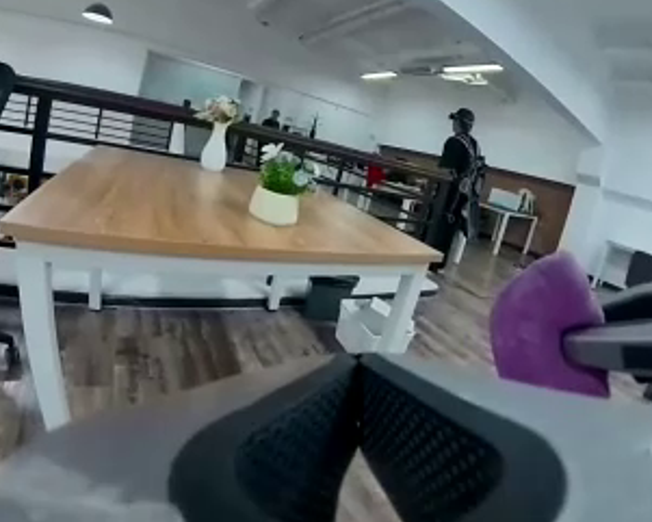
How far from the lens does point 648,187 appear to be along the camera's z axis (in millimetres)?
3333

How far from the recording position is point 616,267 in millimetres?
3914

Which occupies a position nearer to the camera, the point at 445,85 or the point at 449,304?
the point at 449,304

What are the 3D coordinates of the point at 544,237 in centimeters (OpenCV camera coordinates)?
(366.8, -26.3, 487.4)

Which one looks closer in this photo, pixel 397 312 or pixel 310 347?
pixel 397 312

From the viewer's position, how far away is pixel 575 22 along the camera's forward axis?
2460 mm

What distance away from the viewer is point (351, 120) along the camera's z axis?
6.169m

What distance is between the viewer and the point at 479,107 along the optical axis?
5.374 meters

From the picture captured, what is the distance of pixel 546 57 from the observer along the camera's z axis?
2.426m

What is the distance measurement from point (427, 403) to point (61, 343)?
1595 millimetres

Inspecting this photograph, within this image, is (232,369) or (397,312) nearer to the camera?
(397,312)

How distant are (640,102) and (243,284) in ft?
18.531

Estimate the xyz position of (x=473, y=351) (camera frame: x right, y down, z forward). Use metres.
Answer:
(0.944, 0.623, 2.051)

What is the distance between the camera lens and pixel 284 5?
4471mm

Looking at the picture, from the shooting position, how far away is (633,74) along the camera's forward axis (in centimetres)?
303.0

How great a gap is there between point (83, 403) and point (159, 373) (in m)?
0.314

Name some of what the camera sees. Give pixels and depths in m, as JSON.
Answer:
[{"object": "potted plant", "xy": [278, 187], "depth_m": 0.804}]

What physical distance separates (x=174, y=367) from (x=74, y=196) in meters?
0.903
